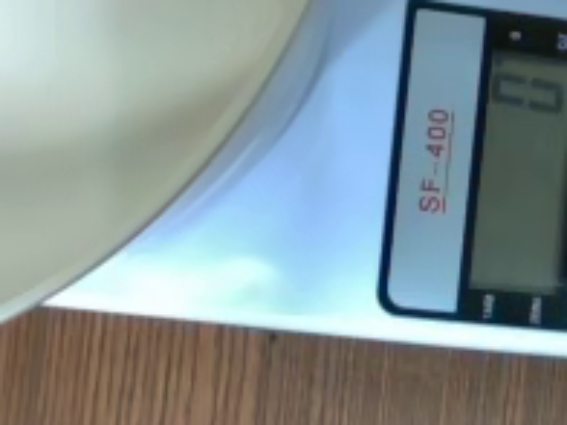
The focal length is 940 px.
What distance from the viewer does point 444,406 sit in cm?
22.0

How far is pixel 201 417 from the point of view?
0.764 feet

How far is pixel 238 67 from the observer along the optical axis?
18.7 centimetres

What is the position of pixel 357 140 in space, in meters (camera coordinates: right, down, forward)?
(0.016, -0.015, 0.203)

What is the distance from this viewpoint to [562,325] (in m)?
0.20

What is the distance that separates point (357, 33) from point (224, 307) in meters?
0.07

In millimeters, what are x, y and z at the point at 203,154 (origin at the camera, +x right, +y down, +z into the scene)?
(-10, -7, 128)

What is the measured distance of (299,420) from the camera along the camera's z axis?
227 mm

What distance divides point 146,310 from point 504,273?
0.254ft

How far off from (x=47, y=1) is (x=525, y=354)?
12.7cm

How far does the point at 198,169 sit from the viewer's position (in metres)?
0.13

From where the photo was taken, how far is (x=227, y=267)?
20.8 cm

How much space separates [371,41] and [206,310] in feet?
0.22

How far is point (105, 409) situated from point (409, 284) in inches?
3.32

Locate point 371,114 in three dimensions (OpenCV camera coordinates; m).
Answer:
(0.019, -0.021, 0.202)

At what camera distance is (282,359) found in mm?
229

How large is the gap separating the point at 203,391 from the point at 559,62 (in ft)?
0.37

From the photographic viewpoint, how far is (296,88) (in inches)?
8.03
